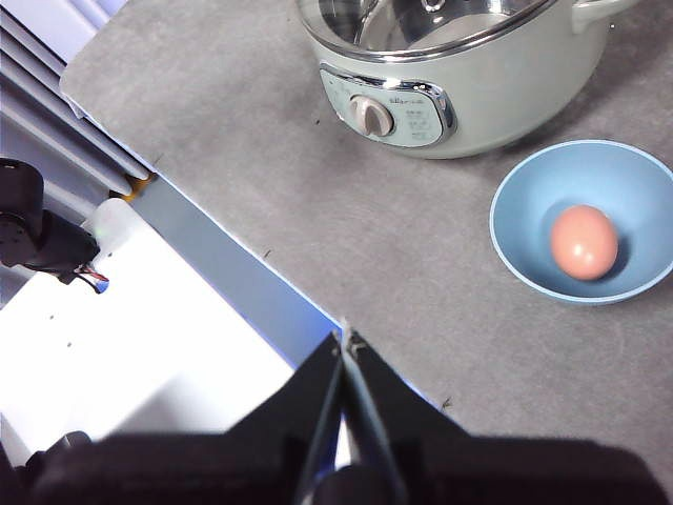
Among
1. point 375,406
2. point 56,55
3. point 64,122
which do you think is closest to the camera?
point 375,406

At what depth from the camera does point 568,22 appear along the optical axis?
0.314m

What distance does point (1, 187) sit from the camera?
17.55 inches

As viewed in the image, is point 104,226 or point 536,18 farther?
point 104,226

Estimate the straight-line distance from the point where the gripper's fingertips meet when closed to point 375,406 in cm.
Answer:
4.6

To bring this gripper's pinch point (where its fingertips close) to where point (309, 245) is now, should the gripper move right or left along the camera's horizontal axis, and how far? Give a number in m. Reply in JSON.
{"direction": "left", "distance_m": 0.033}

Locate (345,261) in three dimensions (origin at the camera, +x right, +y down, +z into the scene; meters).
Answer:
(0.000, 0.010, 0.429)

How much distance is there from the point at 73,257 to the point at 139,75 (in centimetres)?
28.8

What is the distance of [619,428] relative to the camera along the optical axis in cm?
30.7

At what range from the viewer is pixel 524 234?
36.2 centimetres

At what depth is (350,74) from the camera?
35.3 cm

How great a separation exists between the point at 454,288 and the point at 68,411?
39.7cm

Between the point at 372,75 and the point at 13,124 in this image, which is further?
the point at 13,124

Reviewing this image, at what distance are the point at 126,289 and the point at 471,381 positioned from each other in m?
0.371

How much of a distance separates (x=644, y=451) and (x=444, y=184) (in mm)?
246

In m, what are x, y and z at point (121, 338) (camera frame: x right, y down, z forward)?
(-0.229, 0.090, 0.489)

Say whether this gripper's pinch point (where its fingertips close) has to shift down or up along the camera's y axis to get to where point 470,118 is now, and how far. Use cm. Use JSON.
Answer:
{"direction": "up", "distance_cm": 12.5}

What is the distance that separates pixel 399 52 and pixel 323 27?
0.280ft

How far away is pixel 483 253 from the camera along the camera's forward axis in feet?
1.273

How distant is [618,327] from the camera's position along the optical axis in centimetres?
33.1

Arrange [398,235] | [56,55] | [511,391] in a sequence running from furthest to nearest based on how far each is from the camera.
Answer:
[56,55] > [398,235] > [511,391]

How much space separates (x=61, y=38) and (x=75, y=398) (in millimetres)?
1224

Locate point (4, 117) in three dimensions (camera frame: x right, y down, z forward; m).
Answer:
(-0.954, -0.375, 1.329)

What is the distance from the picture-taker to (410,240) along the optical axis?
41.5cm

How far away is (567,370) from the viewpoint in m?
0.331

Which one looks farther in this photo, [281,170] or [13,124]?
[13,124]

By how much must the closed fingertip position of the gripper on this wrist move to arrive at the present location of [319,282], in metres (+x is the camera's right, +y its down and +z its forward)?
(-0.023, 0.003, 0.296)
